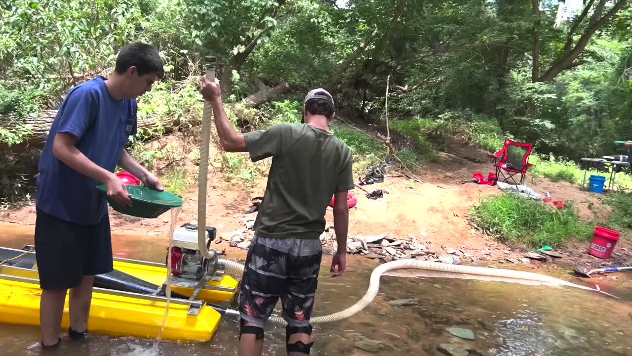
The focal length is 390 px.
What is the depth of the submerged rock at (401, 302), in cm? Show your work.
Endpoints: (387, 303), (418, 301)
Physical size ≈ 31.0 cm
Size in pixels = sqrt((418 - 387)^2 + (303 - 301)^2) = 31 px
Depth = focal length * physical size / size in pixels = 390 * 31.0 / 31 = 390.0 cm
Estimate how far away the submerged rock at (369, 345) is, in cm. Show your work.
Endpoints: (355, 342), (382, 347)
Physical size ≈ 21.9 cm
Size in pixels = sqrt((382 - 355)^2 + (347 - 342)^2) = 27 px
Depth = focal length * physical size / size in pixels = 390 * 21.9 / 27 = 316.3 cm
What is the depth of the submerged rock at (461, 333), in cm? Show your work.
Endpoints: (445, 329), (474, 335)
Physical size ≈ 25.4 cm
Size in pixels = sqrt((474 - 445)^2 + (335 - 329)^2) = 30 px
Depth = focal length * physical size / size in pixels = 390 * 25.4 / 30 = 330.2 cm
